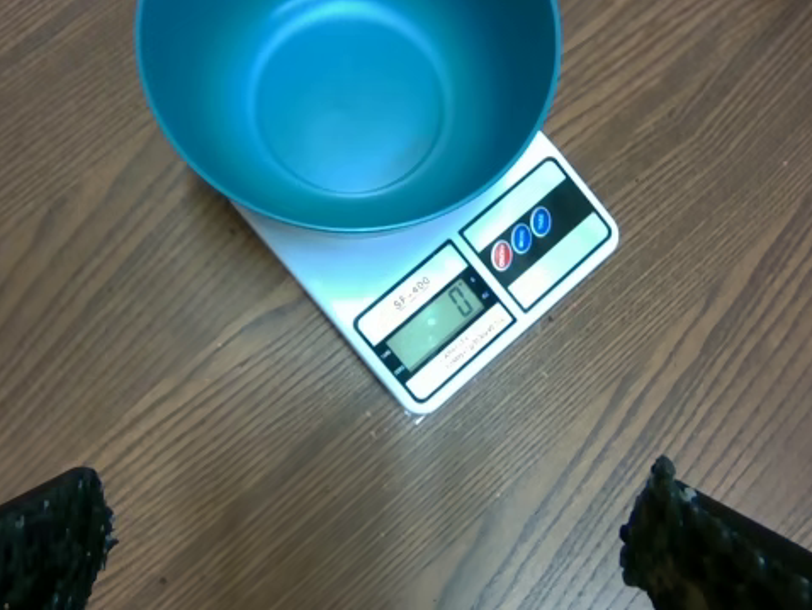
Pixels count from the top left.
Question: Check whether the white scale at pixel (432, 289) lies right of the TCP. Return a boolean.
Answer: True

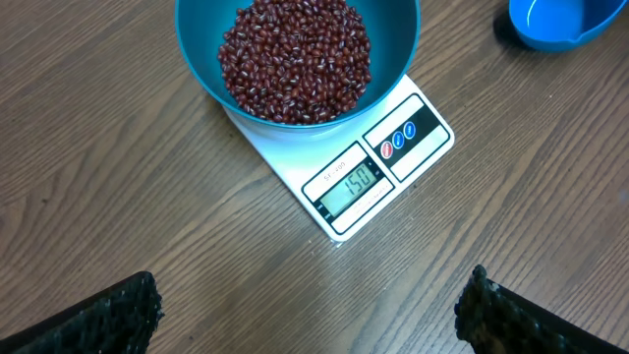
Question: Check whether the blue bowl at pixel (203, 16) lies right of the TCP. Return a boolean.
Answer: False

